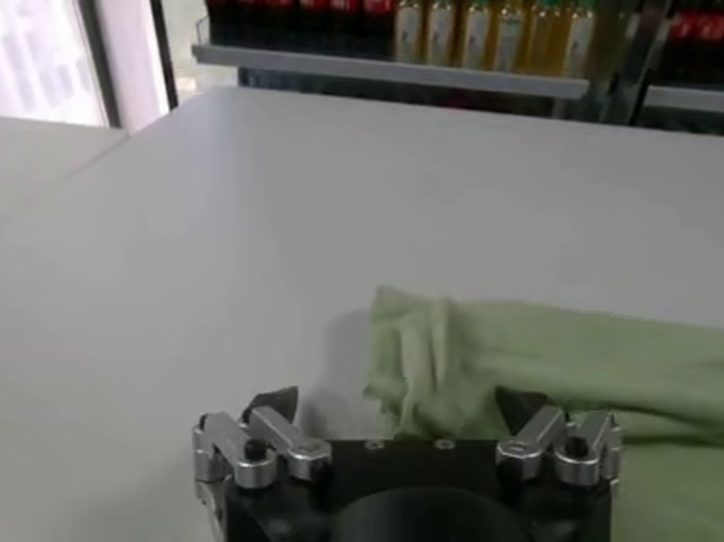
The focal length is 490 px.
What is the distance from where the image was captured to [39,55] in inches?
72.57

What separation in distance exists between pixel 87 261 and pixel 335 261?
0.541 ft

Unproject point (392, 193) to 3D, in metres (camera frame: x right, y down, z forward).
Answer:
(0.027, -0.067, 0.423)

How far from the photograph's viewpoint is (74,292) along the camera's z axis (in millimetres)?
301

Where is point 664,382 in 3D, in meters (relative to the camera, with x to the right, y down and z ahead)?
(0.156, 0.057, 0.245)

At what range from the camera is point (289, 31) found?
42.90 inches

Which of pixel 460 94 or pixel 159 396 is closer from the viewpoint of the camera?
pixel 159 396

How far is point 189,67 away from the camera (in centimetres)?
168.9

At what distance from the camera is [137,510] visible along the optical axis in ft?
0.639

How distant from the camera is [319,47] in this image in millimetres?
1088

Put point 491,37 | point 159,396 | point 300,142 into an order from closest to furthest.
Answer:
point 159,396
point 300,142
point 491,37

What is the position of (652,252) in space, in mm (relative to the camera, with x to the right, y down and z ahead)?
(221, -14, 364)

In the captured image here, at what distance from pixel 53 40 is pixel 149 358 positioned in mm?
2060

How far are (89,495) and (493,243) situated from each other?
0.291 metres

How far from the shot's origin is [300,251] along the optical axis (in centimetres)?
34.7

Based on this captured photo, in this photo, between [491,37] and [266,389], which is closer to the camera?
[266,389]

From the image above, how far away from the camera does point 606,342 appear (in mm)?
272

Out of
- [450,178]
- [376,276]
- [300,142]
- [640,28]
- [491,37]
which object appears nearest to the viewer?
[376,276]

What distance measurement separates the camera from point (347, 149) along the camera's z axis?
49.5 cm

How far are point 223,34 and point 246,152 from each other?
78.3 cm

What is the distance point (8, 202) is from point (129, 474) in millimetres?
286

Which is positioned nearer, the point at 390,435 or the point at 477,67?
the point at 390,435

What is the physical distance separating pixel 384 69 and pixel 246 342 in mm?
939
